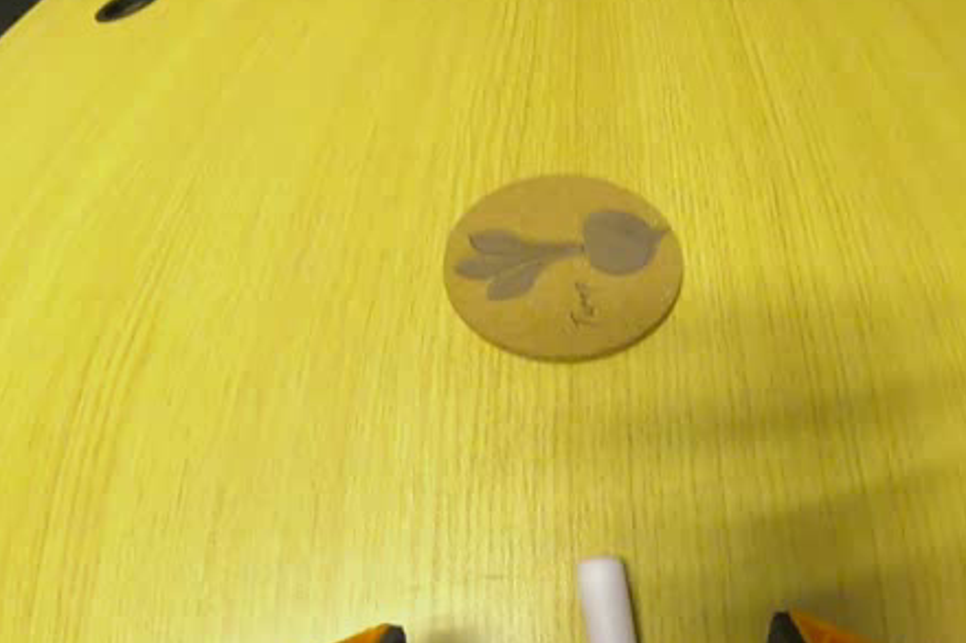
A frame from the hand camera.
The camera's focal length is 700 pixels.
Query: Please compare the white toothbrush and the coaster and say which is nearer to the camera.
Result: the white toothbrush
Query: Is the width of the coaster above 2.2 in? Yes or no?
Result: yes
